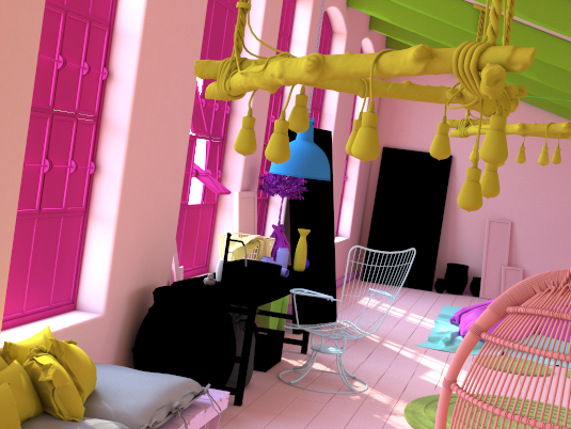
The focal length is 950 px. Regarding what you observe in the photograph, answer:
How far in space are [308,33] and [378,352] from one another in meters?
3.50

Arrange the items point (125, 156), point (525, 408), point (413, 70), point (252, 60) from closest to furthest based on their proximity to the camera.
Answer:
point (413, 70) → point (252, 60) → point (125, 156) → point (525, 408)

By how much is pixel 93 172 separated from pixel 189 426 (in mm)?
1726

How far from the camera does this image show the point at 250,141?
4.23 m

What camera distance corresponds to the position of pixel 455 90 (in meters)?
3.65

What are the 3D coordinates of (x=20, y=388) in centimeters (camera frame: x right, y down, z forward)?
(-119, 79, 450)

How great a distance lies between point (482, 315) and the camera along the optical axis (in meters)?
3.23

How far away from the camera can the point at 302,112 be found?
4.28 m

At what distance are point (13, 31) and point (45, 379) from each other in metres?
1.64

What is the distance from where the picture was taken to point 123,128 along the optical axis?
611cm

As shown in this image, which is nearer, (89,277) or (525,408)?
(89,277)

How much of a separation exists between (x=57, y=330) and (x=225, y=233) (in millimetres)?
3226

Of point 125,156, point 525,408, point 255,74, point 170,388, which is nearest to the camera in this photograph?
point 255,74

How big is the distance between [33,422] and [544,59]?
261 inches

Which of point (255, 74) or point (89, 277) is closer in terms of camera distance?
point (255, 74)

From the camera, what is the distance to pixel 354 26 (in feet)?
41.4

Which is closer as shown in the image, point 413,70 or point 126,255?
point 413,70

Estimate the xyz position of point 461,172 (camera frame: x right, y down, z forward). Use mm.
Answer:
(2869, -684, 15225)

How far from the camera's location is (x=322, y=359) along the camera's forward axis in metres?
8.98

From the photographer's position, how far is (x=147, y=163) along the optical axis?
646cm

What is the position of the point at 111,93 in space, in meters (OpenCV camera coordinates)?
(-1.10, -0.77, 6.13)

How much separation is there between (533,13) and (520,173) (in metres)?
7.81

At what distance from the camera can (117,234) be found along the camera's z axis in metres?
6.17
